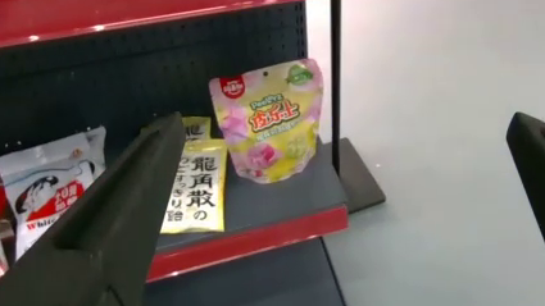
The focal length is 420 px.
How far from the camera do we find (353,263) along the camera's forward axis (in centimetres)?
117.8

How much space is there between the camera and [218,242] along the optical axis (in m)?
0.679

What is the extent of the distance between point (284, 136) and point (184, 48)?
0.823ft

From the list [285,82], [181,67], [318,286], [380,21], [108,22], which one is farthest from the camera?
[380,21]

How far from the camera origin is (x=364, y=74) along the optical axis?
171.9 centimetres

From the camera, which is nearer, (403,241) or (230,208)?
(230,208)

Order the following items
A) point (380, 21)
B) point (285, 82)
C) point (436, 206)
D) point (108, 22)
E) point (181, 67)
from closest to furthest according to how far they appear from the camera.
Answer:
point (108, 22) < point (285, 82) < point (181, 67) < point (436, 206) < point (380, 21)

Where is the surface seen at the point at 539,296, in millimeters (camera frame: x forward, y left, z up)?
(1078, -718, -388)

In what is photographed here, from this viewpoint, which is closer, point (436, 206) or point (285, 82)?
point (285, 82)

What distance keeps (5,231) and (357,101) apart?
1.229 meters

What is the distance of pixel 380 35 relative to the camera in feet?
6.189

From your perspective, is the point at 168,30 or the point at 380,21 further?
the point at 380,21

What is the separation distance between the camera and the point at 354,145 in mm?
1468

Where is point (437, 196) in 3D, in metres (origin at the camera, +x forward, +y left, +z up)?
(1.310, -0.532, -0.141)

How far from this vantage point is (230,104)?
63.6 cm

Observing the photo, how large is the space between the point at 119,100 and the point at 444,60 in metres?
1.423

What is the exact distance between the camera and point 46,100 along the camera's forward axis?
783 millimetres

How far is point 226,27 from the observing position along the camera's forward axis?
75.8 centimetres

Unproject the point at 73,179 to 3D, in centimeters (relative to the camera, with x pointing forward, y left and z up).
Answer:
(72.2, 32.1, -4.4)

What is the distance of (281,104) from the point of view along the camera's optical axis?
0.656 m

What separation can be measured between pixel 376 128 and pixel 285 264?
0.680 metres

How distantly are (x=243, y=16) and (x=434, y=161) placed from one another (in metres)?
0.935

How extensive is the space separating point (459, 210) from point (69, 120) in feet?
3.566
